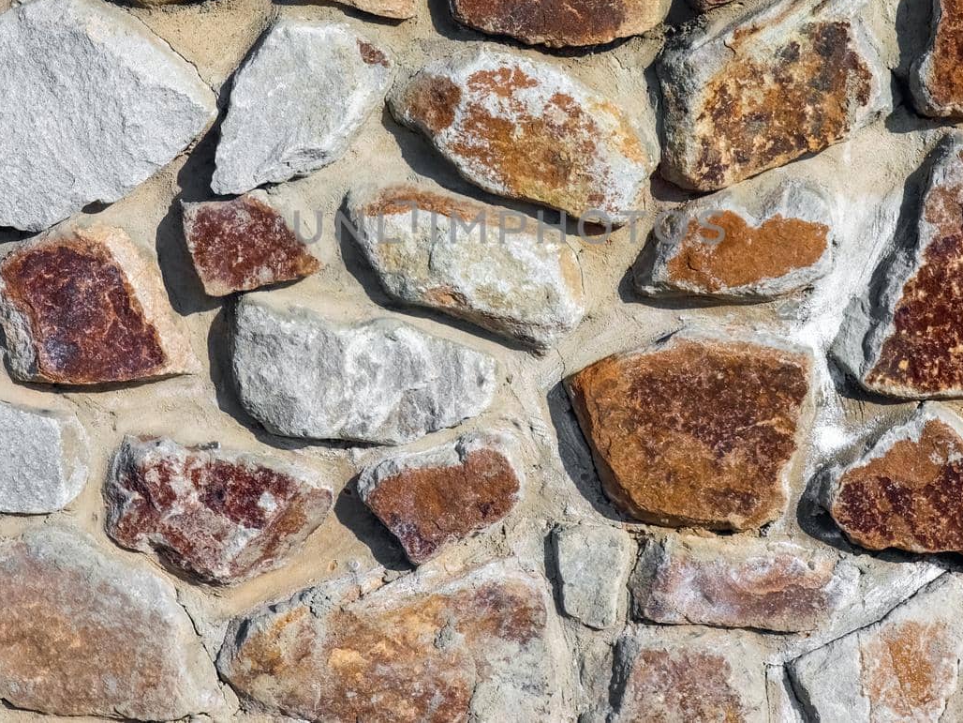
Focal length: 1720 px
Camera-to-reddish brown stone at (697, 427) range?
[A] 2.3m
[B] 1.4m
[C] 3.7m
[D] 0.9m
[B]
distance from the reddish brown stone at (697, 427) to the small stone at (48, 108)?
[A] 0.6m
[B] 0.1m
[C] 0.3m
[A]
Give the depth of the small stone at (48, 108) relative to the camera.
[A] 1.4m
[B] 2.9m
[A]
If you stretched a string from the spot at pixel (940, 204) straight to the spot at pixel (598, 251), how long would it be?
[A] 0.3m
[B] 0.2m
[A]
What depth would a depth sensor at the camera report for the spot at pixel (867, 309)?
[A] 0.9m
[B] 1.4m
[B]
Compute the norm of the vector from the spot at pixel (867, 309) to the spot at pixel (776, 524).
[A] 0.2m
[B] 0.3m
[A]
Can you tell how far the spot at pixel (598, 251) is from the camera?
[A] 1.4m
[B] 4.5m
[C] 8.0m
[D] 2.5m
[A]
